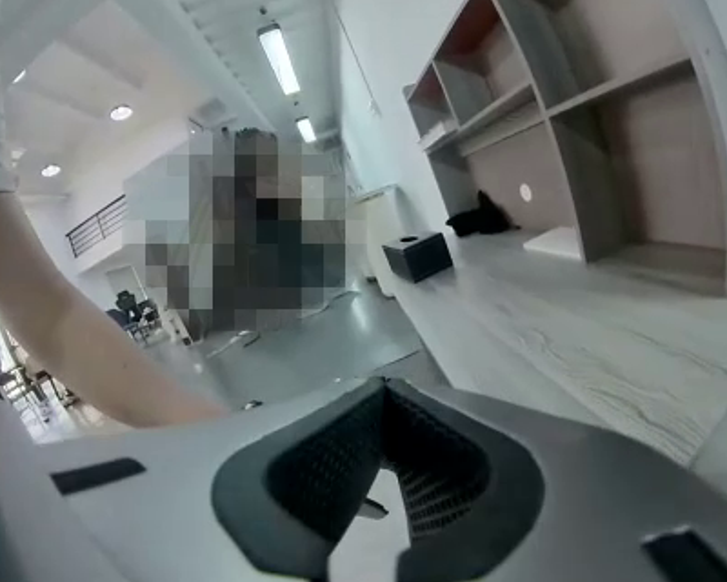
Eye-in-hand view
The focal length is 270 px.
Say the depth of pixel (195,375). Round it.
approx. 222 centimetres
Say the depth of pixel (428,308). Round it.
approx. 55 centimetres
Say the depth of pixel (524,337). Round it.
approx. 34 centimetres
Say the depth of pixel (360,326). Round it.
approx. 189 centimetres
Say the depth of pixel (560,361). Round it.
approx. 27 centimetres
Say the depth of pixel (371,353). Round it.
approx. 151 centimetres
